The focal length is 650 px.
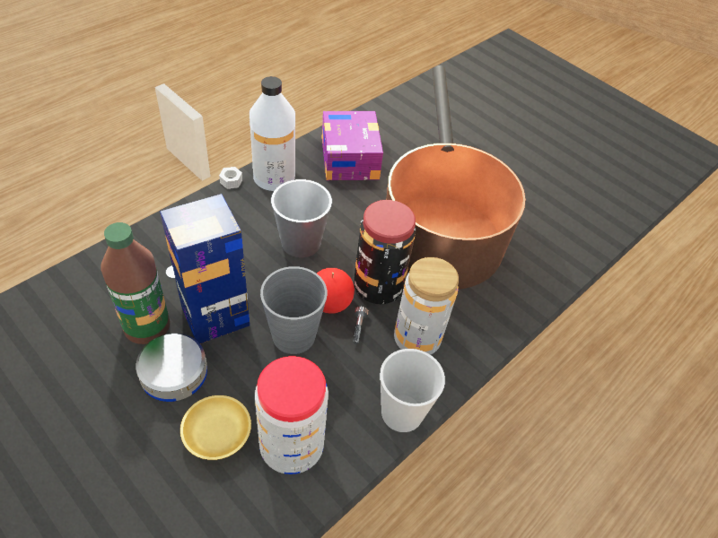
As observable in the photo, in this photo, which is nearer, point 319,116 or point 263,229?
point 263,229

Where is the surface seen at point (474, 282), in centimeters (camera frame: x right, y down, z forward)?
(17.2, 1.9, 96.2)

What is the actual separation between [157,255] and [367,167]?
36.7cm

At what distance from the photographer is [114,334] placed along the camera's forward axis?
0.870m

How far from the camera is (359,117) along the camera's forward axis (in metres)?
1.110

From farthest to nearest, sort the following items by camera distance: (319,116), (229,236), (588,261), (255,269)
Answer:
(319,116) → (588,261) → (255,269) → (229,236)

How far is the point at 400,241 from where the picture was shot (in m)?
0.833

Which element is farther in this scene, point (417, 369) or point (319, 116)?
point (319, 116)

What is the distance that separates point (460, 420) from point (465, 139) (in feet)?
3.104

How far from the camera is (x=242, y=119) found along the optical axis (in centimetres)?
261.6

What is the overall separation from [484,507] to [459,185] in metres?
1.010

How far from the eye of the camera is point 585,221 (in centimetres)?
107.9

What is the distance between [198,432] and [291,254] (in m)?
0.307

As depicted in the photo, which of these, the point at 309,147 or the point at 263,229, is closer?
the point at 263,229

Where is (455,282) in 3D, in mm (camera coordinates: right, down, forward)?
(118, 17, 789)

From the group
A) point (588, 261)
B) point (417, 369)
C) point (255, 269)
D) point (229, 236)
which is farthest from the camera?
point (588, 261)

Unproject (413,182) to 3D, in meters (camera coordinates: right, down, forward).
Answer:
(0.087, -0.139, 1.037)

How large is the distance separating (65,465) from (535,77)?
3.640 ft

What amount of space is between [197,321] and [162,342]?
50 millimetres

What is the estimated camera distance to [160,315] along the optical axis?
0.841 metres

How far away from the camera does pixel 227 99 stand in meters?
2.689

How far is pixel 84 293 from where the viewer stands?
2.977 ft

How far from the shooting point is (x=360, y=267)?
2.931 feet
